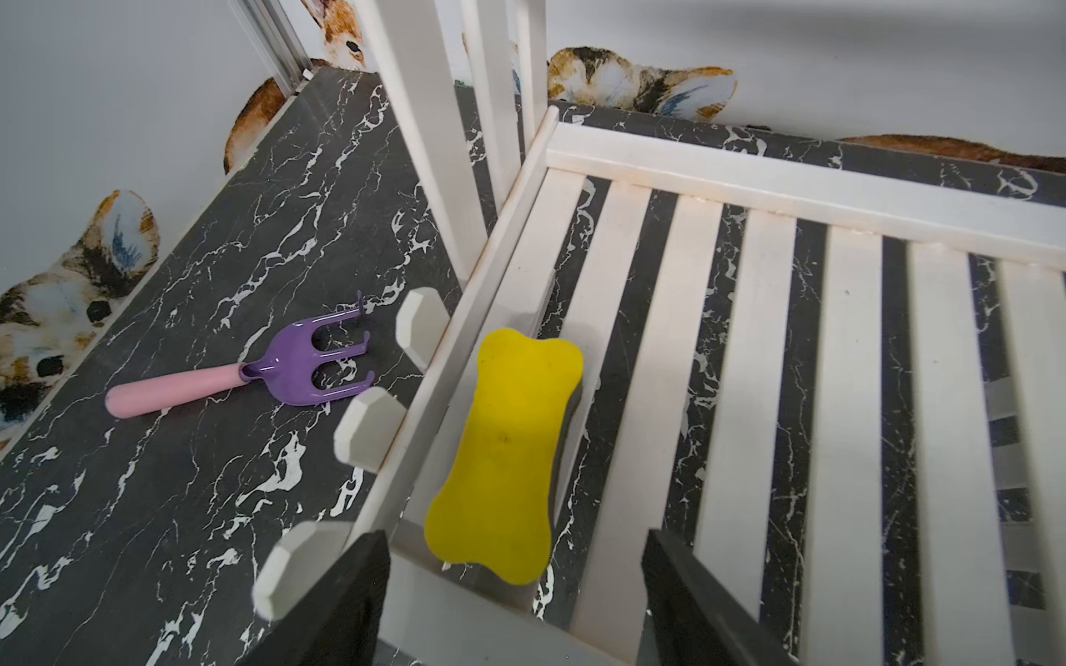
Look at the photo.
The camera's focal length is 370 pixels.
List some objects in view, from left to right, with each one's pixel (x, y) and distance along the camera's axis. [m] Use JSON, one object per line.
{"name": "purple hand fork", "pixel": [287, 366], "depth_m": 0.305}
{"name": "yellow bone-shaped sponge", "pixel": [492, 510], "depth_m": 0.116}
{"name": "white wooden rack", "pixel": [519, 313], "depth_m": 0.158}

